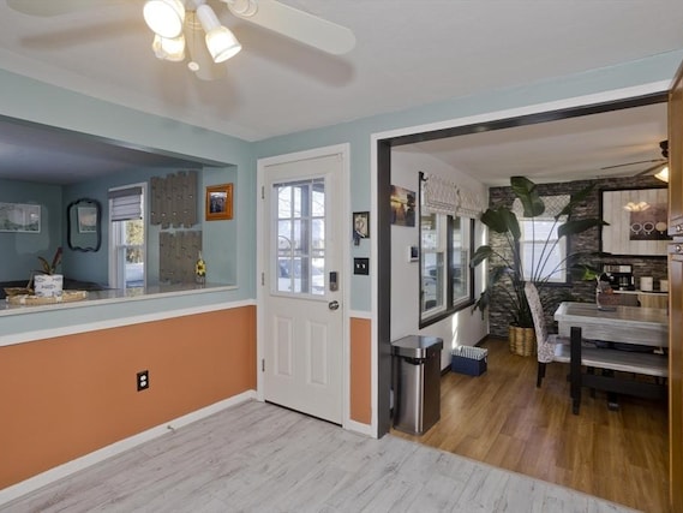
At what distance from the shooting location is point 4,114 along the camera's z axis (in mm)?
2017

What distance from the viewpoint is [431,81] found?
2204 mm

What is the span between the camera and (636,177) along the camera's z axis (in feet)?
16.2

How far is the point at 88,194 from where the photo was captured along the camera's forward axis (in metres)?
5.27

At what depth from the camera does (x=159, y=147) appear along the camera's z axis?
2.75m

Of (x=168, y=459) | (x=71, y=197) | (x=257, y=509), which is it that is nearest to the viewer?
(x=257, y=509)

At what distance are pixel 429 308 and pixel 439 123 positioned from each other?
2.12 m

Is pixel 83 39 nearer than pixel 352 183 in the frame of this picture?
Yes

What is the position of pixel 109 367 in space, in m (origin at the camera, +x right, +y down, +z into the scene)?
(-1.50, 0.72, 2.54)

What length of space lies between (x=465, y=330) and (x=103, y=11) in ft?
14.9

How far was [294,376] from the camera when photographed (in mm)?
3214

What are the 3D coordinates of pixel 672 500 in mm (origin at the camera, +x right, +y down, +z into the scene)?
(1504, 1107, 1816)

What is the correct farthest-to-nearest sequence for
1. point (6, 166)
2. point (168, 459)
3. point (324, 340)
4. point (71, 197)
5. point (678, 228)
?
point (71, 197) > point (6, 166) > point (324, 340) > point (168, 459) > point (678, 228)

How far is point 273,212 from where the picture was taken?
3307mm

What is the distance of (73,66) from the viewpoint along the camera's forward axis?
206 cm

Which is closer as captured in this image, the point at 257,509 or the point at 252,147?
the point at 257,509

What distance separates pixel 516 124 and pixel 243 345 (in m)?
2.66

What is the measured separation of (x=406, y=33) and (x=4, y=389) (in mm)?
2714

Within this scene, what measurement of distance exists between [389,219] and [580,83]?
1.36 m

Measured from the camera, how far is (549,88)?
85.0 inches

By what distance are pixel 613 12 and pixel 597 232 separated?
426cm

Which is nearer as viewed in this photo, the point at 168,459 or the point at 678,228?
the point at 678,228

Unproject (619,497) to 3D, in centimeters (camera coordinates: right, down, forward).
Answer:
(151, 131, 216)
